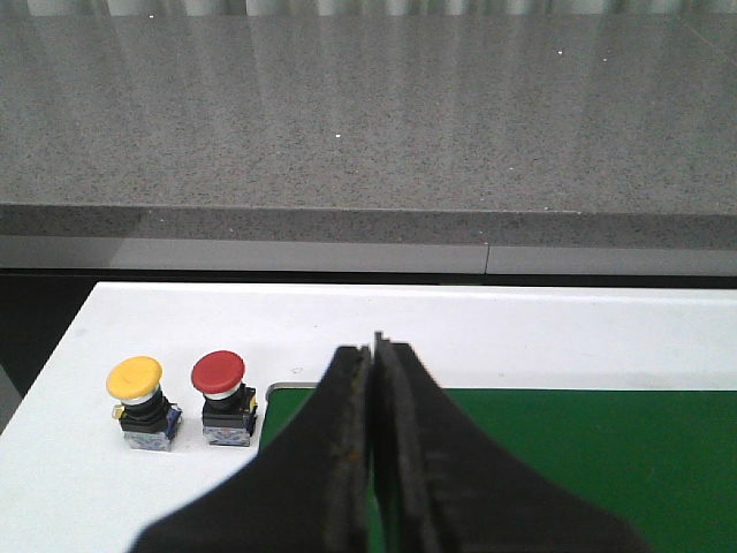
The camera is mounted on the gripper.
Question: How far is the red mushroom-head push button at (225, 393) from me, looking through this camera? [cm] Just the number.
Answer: 41.2

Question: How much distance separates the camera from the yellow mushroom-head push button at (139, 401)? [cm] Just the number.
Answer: 41.3

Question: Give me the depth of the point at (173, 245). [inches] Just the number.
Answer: 23.0

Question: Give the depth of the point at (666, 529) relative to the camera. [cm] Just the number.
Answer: 32.2

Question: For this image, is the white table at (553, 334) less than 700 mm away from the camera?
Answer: yes

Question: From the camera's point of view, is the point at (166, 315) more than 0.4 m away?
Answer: yes

